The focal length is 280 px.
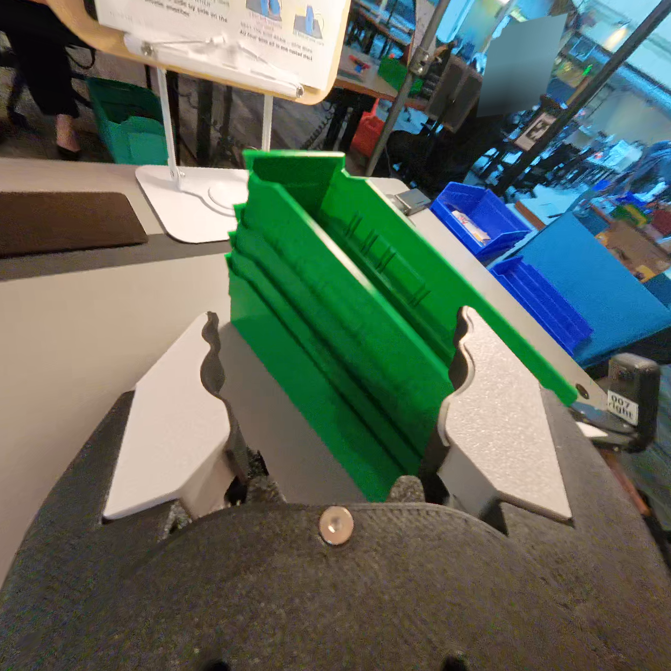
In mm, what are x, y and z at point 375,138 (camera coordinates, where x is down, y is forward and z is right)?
(-2044, 2922, 415)

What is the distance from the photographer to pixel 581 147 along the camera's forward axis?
13.519ft

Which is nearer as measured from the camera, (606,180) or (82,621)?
(82,621)

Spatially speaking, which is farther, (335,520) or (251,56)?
(251,56)

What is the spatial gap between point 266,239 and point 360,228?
9.9 cm

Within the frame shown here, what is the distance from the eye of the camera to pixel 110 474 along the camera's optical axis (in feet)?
0.20

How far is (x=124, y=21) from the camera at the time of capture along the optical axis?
0.28m

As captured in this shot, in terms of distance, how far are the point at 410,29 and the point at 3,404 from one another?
678.0 centimetres

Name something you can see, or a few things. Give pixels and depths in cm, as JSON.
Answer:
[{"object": "grey table", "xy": [91, 326], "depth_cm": 27.8}]

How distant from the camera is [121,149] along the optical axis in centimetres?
145.9

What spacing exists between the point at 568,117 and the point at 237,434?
175.4 cm

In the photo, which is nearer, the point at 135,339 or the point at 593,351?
the point at 135,339

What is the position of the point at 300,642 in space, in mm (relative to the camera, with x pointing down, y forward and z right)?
(42, 39, -5)

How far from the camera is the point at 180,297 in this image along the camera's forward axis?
334 millimetres

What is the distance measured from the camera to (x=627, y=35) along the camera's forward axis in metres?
3.96

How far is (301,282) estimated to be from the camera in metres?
0.21

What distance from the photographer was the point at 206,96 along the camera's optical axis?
1.55 m

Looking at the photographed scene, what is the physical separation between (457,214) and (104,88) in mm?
1966
